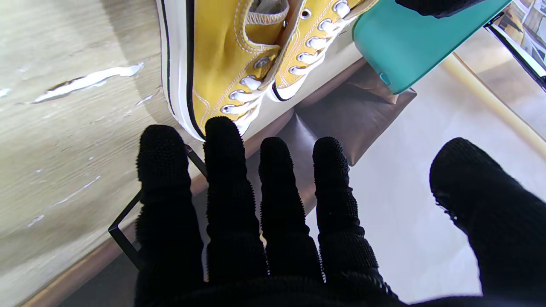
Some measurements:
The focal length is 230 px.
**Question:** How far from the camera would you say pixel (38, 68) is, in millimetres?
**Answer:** Pixel (38, 68) sits about 109 millimetres away.

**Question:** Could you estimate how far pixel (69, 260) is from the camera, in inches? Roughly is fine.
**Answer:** Close to 14 inches.

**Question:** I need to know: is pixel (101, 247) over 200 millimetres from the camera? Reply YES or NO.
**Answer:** YES

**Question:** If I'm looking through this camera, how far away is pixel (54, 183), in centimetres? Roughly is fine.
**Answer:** About 19 centimetres from the camera.

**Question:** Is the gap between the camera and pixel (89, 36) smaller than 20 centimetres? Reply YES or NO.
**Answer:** YES

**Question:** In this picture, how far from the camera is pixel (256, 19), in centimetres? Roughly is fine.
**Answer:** Looks like 12 centimetres.

